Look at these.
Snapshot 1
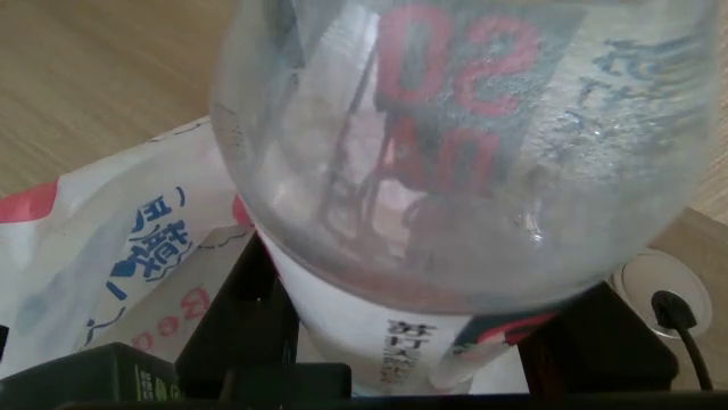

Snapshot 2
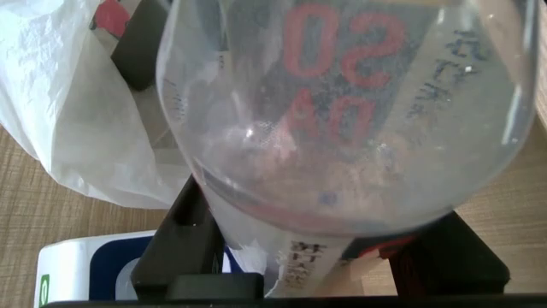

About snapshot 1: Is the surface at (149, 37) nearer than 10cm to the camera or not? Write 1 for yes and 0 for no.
0
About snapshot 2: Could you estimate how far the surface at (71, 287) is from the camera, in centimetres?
Estimated at 13.9cm.
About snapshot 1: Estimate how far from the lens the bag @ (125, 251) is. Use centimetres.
About 19.8cm from the camera.
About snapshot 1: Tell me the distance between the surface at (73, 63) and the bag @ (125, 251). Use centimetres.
About 15.4cm, straight-line.
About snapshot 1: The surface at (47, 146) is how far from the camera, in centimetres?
21.6cm, roughly.
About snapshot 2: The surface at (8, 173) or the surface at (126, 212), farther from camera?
The more distant is the surface at (126, 212).
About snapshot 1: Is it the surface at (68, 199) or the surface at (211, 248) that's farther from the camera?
My answer is the surface at (211, 248).
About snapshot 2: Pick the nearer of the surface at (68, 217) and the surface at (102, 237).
Looks like the surface at (102, 237).
